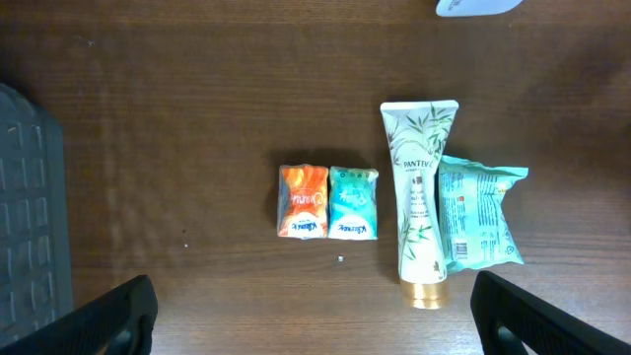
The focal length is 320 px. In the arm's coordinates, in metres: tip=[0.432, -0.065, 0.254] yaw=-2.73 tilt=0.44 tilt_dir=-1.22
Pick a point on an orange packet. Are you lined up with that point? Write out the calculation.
Orange packet: pixel (303, 196)
Where the gripper would land: (309, 207)
Error right in the picture ~ -0.007 m
Error up in the picture ~ 0.012 m
Picture right, in the arm's axes = (cos(yaw), sin(yaw)) = (cos(-2.73), sin(-2.73)) = (-0.916, -0.400)
Picture up, in the arm's axes = (-sin(yaw), cos(yaw)) = (0.400, -0.916)
Move = error right * picture right + error up * picture up = -0.007 * (-0.916, -0.400) + 0.012 * (0.400, -0.916) = (0.011, -0.008) m
Goal = tip + move = (0.432, -0.065) + (0.011, -0.008) = (0.443, -0.073) m
Length of the move = sqrt(0.011**2 + (-0.008)**2) = 0.014 m
Lined up (within 0.02 m)? 0.014 < 0.02, so yes
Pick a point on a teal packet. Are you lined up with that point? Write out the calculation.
Teal packet: pixel (353, 181)
Where the gripper would land: (309, 207)
Error right in the picture ~ 0.044 m
Error up in the picture ~ 0.028 m
Picture right, in the arm's axes = (cos(yaw), sin(yaw)) = (cos(-2.73), sin(-2.73)) = (-0.916, -0.400)
Picture up, in the arm's axes = (-sin(yaw), cos(yaw)) = (0.400, -0.916)
Move = error right * picture right + error up * picture up = 0.044 * (-0.916, -0.400) + 0.028 * (0.400, -0.916) = (-0.029, -0.043) m
Goal = tip + move = (0.432, -0.065) + (-0.029, -0.043) = (0.403, -0.108) m
Length of the move = sqrt((-0.029)**2 + (-0.043)**2) = 0.052 m
Lined up (within 0.02 m)? 0.052 >= 0.02, so no
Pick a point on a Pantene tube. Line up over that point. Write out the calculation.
Pantene tube: pixel (417, 121)
Where the gripper would land: (309, 207)
Error right in the picture ~ 0.107 m
Error up in the picture ~ 0.088 m
Picture right, in the arm's axes = (cos(yaw), sin(yaw)) = (cos(-2.73), sin(-2.73)) = (-0.916, -0.400)
Picture up, in the arm's axes = (-sin(yaw), cos(yaw)) = (0.400, -0.916)
Move = error right * picture right + error up * picture up = 0.107 * (-0.916, -0.400) + 0.088 * (0.400, -0.916) = (-0.063, -0.123) m
Goal = tip + move = (0.432, -0.065) + (-0.063, -0.123) = (0.369, -0.188) m
Length of the move = sqrt((-0.063)**2 + (-0.123)**2) = 0.138 m
Lined up already (within 0.02 m)? 0.138 >= 0.02, so no
